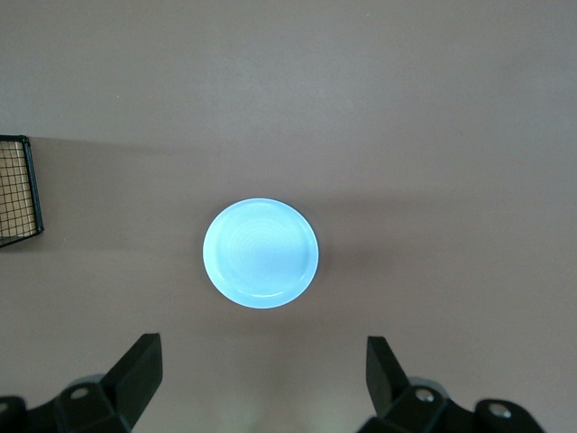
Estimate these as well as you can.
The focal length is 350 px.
**From this photo, how wide is the pale blue plate at [261, 247] in centimetres? Digits only.**
18.5

**How far from the camera would you say the pale blue plate at [261, 247] is in centimetres? Digits only.**
57.3

